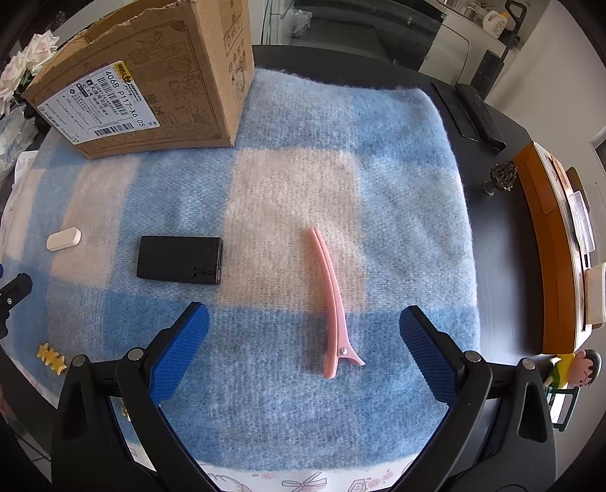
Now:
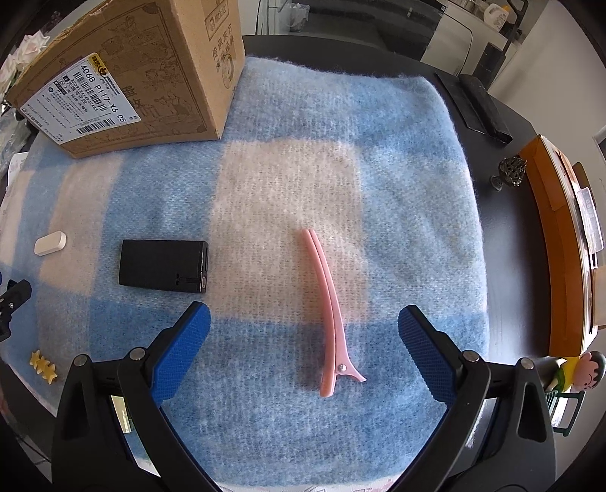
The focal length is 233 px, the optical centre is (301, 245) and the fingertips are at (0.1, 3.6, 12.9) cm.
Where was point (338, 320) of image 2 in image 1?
[339, 309]
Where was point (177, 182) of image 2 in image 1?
[193, 184]
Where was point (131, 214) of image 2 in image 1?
[148, 213]
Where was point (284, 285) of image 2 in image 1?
[292, 278]
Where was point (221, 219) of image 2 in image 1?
[235, 218]
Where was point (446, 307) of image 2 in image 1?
[438, 300]
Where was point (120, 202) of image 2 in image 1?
[137, 201]
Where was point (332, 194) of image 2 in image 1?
[334, 198]
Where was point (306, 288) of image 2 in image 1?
[311, 281]
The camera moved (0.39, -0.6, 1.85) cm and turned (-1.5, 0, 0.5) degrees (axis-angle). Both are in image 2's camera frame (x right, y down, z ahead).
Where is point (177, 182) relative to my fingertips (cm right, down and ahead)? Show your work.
Match in image 1: (193, 184)
Lens distortion: too large to triangulate
Estimated depth ≈ 15.1 cm
Right of the camera ≈ -9.3 cm
Down from the camera ≈ -4.7 cm
Offset = (right, down, depth) − fingertips = (-9.3, -4.7, 15.1) − (0.1, 3.6, 12.9) = (-9.4, -8.3, 2.2) cm
Would closing now pinch that exact spot? no
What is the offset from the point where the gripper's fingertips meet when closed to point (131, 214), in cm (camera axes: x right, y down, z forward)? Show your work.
Match in image 1: (148, 213)
Lens distortion: too large to triangulate
Estimated depth ≈ 14.4 cm
Right of the camera ≈ -13.3 cm
Down from the camera ≈ -2.4 cm
Offset = (right, down, depth) − fingertips = (-13.3, -2.4, 14.4) − (0.1, 3.6, 12.9) = (-13.4, -6.0, 1.5) cm
Would closing now pinch that exact spot? no
